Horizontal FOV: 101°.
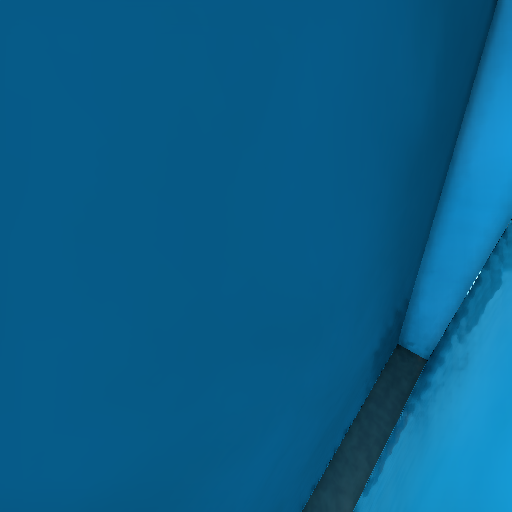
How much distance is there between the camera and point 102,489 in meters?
0.15

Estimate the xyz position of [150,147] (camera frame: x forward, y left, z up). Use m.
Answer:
(0.097, 0.049, 0.050)

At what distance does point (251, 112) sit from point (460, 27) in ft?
1.30

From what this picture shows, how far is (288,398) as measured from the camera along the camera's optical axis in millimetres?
333

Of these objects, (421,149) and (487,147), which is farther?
(487,147)

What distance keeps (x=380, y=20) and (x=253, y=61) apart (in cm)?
14.8

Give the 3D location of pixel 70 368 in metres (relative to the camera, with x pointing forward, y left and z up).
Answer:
(0.107, 0.094, -0.057)

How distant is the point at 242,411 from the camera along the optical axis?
0.24 meters

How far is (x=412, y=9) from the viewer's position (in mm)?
198

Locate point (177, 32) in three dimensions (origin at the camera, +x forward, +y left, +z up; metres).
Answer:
(0.090, 0.033, 0.095)

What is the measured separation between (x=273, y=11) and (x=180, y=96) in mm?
74

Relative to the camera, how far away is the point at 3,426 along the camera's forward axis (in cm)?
9.6

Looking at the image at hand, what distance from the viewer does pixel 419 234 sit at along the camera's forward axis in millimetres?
582

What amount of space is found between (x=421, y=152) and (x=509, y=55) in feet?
0.83

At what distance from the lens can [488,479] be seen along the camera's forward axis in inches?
3.40

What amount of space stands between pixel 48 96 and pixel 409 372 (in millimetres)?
1563

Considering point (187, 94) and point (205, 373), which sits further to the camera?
point (205, 373)

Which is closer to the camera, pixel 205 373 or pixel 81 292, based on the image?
pixel 81 292

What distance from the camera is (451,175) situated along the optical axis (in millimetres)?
547

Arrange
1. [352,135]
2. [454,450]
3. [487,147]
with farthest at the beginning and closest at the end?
[487,147]
[352,135]
[454,450]

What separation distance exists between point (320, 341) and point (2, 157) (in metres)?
0.37

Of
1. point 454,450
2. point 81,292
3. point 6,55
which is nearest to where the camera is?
point 6,55

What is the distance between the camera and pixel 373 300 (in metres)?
0.49
